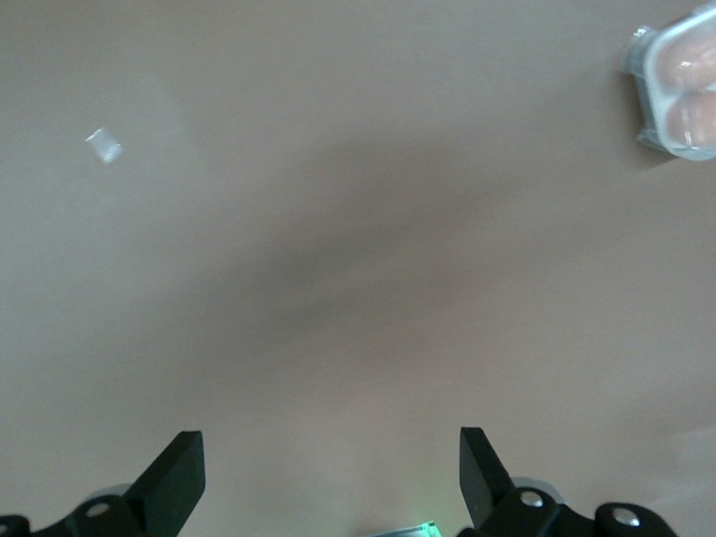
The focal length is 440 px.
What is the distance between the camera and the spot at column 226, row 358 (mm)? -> 539
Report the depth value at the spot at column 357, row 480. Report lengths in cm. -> 61.0
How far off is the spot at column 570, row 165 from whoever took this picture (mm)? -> 401
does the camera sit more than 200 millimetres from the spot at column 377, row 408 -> Yes.
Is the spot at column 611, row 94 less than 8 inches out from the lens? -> No.
